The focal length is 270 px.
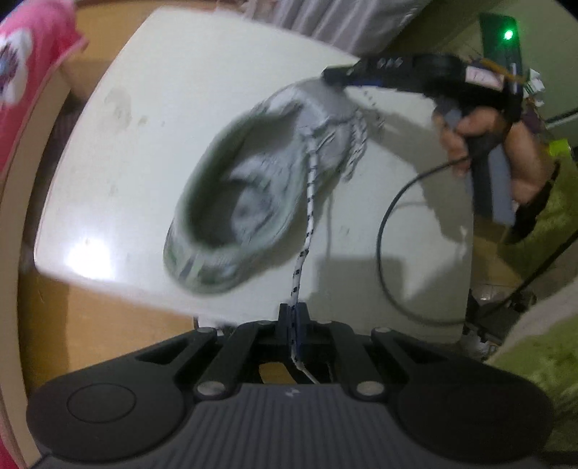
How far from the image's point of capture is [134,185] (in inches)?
9.01

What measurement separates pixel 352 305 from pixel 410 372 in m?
0.23

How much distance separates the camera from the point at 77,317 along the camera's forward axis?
0.64 m

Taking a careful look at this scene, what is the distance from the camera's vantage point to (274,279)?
10.37 inches

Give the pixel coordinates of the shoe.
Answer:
[253, 188]

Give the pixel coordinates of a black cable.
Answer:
(380,235)

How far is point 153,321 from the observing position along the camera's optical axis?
723 millimetres

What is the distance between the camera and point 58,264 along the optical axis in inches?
7.77

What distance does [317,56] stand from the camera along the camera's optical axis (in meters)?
0.30

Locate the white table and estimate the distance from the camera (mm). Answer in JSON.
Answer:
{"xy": [152, 108], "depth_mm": 238}

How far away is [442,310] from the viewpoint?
1.076 feet

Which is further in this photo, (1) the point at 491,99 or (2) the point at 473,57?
(2) the point at 473,57

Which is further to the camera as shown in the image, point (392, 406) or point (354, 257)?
point (354, 257)

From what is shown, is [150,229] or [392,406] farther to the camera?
[150,229]

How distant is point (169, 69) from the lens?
0.806 ft

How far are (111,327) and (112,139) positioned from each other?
27.20 inches

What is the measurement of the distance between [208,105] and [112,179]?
12.9 centimetres

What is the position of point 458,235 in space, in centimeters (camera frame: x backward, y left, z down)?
(-35.1, -25.4, -1.3)

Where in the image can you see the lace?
(309, 223)

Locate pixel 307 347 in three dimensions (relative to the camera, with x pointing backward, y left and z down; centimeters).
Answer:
(-9.9, -0.7, 4.0)

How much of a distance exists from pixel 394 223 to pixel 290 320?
9.43 inches
